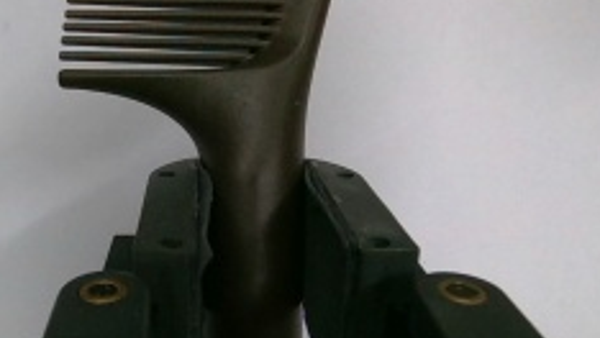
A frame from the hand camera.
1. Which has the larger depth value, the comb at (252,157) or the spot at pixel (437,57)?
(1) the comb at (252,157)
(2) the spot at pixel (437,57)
2
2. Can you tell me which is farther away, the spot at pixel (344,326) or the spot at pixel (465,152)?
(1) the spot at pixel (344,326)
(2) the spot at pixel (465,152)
2
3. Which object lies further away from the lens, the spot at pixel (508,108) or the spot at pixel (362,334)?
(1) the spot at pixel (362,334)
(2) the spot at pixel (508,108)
2
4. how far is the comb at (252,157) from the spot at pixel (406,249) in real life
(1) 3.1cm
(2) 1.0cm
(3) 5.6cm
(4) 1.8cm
1
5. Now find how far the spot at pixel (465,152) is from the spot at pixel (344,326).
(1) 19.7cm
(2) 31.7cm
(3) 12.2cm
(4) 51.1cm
3
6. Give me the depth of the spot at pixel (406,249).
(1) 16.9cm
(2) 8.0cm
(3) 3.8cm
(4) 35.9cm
2
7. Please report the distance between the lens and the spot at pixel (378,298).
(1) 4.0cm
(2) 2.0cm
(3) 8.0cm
3
